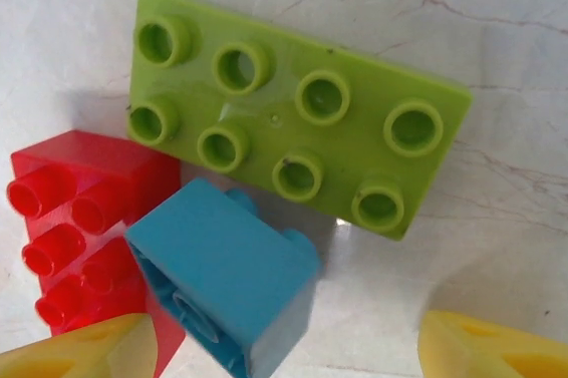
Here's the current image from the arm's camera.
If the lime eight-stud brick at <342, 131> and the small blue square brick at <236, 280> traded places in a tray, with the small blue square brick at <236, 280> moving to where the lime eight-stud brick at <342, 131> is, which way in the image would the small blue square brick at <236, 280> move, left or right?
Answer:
Right
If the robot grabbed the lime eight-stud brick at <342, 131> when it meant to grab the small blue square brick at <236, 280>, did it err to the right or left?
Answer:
Right
